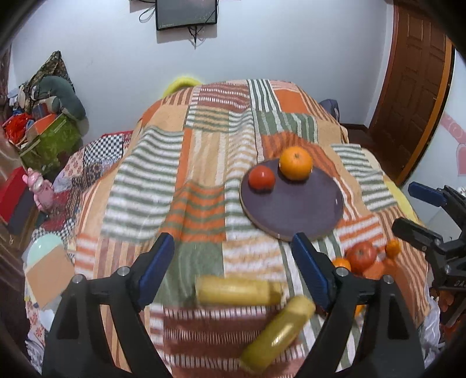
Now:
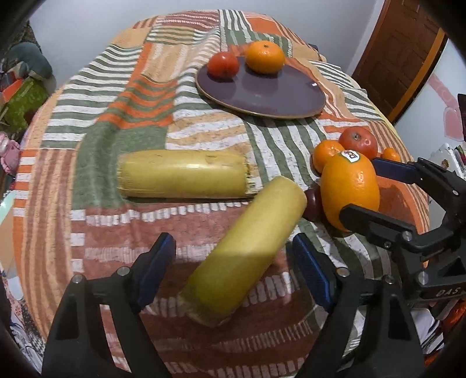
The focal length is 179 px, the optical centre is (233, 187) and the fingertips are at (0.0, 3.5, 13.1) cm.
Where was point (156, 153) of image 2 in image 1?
[221, 280]
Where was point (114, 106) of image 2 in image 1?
[174, 220]
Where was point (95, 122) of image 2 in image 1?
[159, 233]
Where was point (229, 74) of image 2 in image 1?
[267, 189]
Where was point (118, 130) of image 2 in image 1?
[181, 243]
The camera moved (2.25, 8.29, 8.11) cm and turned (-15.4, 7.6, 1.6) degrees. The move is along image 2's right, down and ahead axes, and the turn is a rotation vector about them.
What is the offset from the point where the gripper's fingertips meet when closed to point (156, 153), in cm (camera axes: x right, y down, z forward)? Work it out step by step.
Match in image 1: (221, 280)
Lens distortion: too large to triangulate
Depth by eye ≈ 12.4 cm
Right of the camera ≈ -5.8 cm
Down from the camera ≈ -2.6 cm
Offset = (right, down, depth) - fingertips = (-5.8, -2.6, 12.4) - (0.0, 3.5, 13.1) = (-5.8, -6.1, -0.7) cm
Between the fingers? no
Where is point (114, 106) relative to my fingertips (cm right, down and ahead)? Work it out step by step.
Match in image 1: (174, 220)
Lens distortion: too large to triangulate
Depth by eye ≈ 16.7 cm
Right of the camera ≈ -14.6 cm
Down from the camera ≈ -9.9 cm
Offset = (right, down, depth) - fingertips = (-14.6, -9.9, 16.7) - (0.0, 3.5, 13.1) = (-14.6, -13.4, 3.6) cm
Between the fingers? no
